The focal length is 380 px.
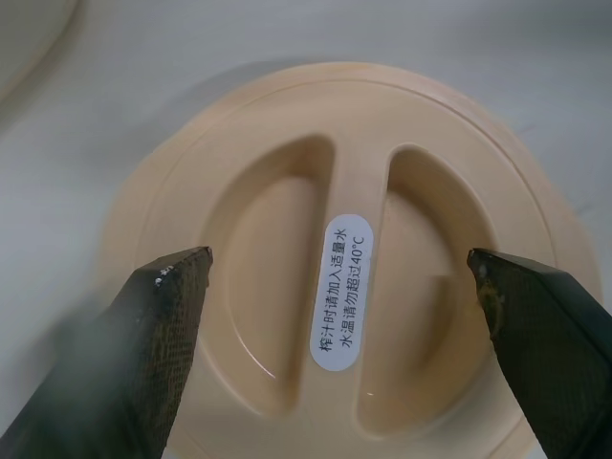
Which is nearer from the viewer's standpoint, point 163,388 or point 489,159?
point 163,388

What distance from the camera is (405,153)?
0.357ft

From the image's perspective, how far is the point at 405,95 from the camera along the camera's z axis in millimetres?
113

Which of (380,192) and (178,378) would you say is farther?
(380,192)

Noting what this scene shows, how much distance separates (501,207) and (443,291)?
29mm

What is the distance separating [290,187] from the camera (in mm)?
112

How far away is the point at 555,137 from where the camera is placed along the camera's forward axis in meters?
0.113

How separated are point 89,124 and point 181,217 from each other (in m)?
0.061

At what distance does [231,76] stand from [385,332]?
100 mm

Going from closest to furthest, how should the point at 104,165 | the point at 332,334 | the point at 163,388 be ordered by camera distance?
1. the point at 163,388
2. the point at 332,334
3. the point at 104,165

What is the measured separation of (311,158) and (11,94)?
0.115 metres

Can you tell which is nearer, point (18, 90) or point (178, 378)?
point (178, 378)

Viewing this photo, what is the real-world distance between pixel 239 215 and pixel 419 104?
0.063m

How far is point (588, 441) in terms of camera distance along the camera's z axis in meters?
0.060

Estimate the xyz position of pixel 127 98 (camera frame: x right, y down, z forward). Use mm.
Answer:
(-63, -47, 132)

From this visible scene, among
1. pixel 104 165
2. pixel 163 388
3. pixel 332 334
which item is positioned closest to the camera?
pixel 163 388

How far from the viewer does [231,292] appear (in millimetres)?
109

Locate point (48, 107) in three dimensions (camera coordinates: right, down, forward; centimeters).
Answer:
(-9.2, -4.4, 13.3)

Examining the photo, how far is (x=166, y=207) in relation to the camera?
10.4cm

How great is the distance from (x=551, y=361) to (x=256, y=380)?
0.065 metres

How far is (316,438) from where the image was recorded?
0.293 ft

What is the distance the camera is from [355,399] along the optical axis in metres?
0.090

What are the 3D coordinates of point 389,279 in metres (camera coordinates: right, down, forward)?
(0.024, 0.014, 0.109)
